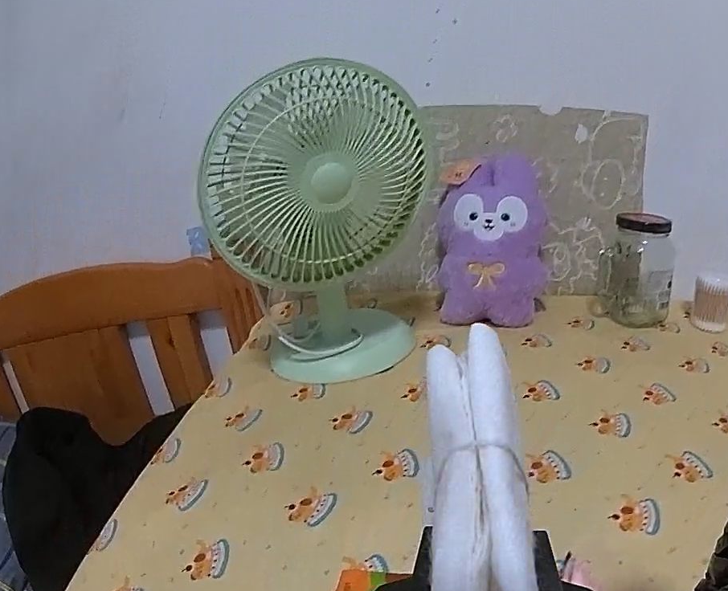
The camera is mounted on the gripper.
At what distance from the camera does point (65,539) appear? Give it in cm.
60.3
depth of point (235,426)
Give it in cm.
46.5
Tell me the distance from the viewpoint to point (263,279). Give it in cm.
45.8
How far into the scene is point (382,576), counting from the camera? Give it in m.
0.243
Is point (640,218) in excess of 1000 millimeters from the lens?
Nope
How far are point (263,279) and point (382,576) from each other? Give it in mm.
293
